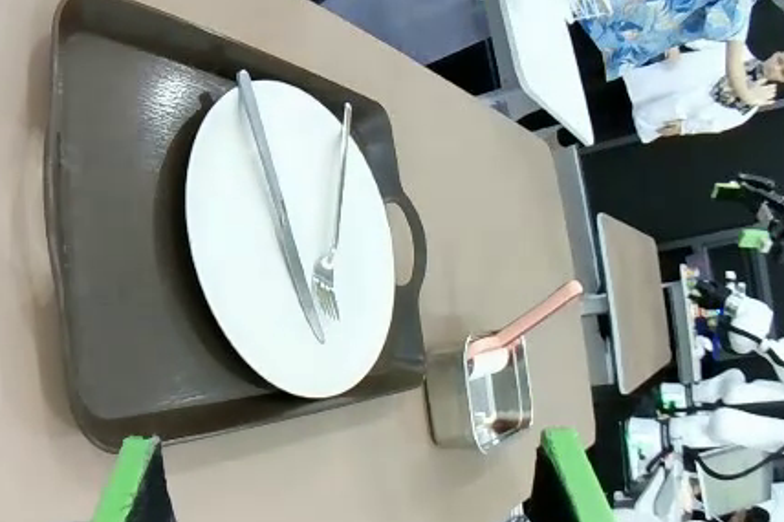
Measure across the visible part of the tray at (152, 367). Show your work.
Actual size ~ 28.1 cm
Edges: (209, 33), (260, 421)
Apparent size = sqrt((260 - 209)**2 + (421 - 33)**2) = 391 px
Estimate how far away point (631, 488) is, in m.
2.008
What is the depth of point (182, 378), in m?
0.426
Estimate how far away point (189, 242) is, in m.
0.424
